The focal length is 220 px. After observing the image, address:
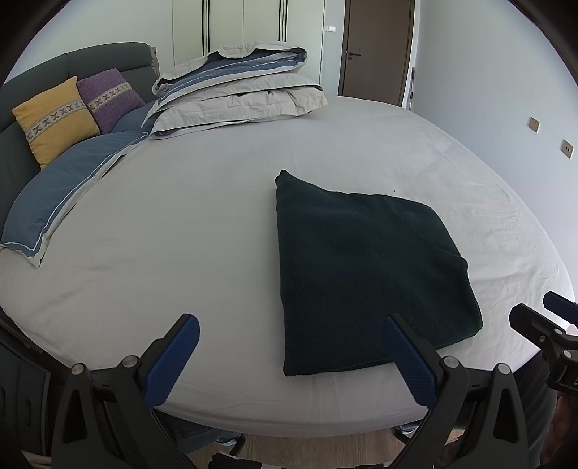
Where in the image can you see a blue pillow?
(65, 191)

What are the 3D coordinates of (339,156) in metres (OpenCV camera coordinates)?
(0.126, -0.231, 0.505)

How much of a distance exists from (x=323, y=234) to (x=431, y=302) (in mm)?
157

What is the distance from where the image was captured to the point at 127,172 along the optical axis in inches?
19.13

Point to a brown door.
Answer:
(375,50)

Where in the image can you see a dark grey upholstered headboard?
(108, 60)

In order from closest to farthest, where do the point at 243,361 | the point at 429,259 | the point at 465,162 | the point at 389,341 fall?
the point at 389,341 < the point at 243,361 < the point at 429,259 < the point at 465,162

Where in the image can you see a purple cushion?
(108, 97)

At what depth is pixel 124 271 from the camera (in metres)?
0.258

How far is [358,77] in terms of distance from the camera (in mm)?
2052

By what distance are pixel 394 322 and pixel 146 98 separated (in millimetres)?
1688

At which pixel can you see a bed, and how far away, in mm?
(216, 235), 312 mm

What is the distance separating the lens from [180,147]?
1.868ft

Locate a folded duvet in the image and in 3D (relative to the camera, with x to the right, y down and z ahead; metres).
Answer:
(238,90), at (-0.192, -0.598, 0.660)

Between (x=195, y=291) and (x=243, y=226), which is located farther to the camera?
(x=243, y=226)

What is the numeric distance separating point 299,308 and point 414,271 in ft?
0.484

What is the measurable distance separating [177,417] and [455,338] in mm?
323

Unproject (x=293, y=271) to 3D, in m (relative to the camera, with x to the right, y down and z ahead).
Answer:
(0.005, 0.024, 0.239)

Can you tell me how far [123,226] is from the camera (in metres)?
0.327

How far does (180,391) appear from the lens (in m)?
0.167

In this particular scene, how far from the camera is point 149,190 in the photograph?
40.9 cm

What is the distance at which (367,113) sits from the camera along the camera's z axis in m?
0.897

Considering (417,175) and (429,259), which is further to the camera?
(417,175)
